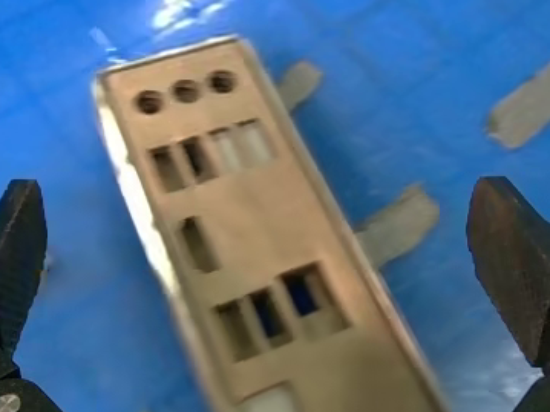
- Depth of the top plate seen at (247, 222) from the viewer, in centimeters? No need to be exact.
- ~17 cm
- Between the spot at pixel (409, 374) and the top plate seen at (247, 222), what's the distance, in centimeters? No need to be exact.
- ~5 cm
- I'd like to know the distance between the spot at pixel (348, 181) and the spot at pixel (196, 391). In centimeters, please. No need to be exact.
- ~7 cm
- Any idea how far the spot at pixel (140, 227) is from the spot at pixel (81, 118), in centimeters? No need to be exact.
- ~5 cm
